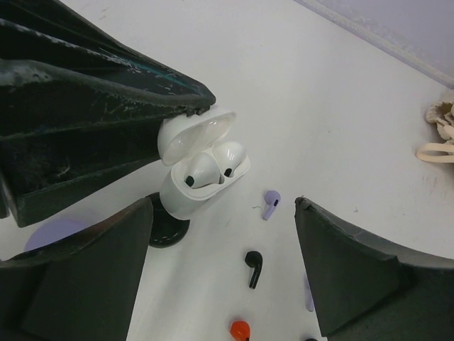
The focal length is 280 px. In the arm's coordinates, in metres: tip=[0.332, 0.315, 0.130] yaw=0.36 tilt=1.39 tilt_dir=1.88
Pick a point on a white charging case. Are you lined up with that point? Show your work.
White charging case: at (185, 136)
Going straight down, the gripper lands at: (223, 202)
Offset right in the picture ≈ -0.027 m
Offset up in the picture ≈ 0.007 m
Picture right, in the arm's axes = (cos(yaw), sin(yaw)) = (cos(0.36), sin(0.36)) = (0.936, 0.352)
Picture up, in the arm's axes = (-sin(yaw), cos(yaw)) = (-0.352, 0.936)
Move = offset right · picture right + offset up · picture up = -0.027 · (0.936, 0.352) + 0.007 · (-0.352, 0.936) = (-0.028, -0.003) m
New position = tip + move = (0.332, 0.315) + (-0.028, -0.003) = (0.304, 0.312) m
Length of the move = √((-0.028)² + (-0.003)²) = 0.028 m
Lined up (within 0.02 m)? 0.028 ≥ 0.02, so no
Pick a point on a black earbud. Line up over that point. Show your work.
Black earbud: at (254, 259)
Going straight down, the gripper lands at: (223, 202)
Offset right in the picture ≈ 0.058 m
Offset up in the picture ≈ -0.007 m
Picture right, in the arm's axes = (cos(yaw), sin(yaw)) = (cos(0.36), sin(0.36)) = (0.936, 0.352)
Picture up, in the arm's axes = (-sin(yaw), cos(yaw)) = (-0.352, 0.936)
Move = offset right · picture right + offset up · picture up = 0.058 · (0.936, 0.352) + (-0.007) · (-0.352, 0.936) = (0.057, 0.014) m
New position = tip + move = (0.332, 0.315) + (0.057, 0.014) = (0.389, 0.329) m
Length of the move = √(0.057² + 0.014²) = 0.059 m
Lined up before moving (within 0.02 m)? 0.059 ≥ 0.02, so no
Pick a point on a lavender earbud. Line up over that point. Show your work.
Lavender earbud: at (272, 195)
Going straight down, the gripper lands at: (223, 202)
Offset right in the picture ≈ 0.081 m
Offset up in the picture ≈ 0.058 m
Picture right, in the arm's axes = (cos(yaw), sin(yaw)) = (cos(0.36), sin(0.36)) = (0.936, 0.352)
Picture up, in the arm's axes = (-sin(yaw), cos(yaw)) = (-0.352, 0.936)
Move = offset right · picture right + offset up · picture up = 0.081 · (0.936, 0.352) + 0.058 · (-0.352, 0.936) = (0.055, 0.083) m
New position = tip + move = (0.332, 0.315) + (0.055, 0.083) = (0.387, 0.398) m
Length of the move = √(0.055² + 0.083²) = 0.100 m
Lined up before moving (within 0.02 m)? 0.100 ≥ 0.02, so no
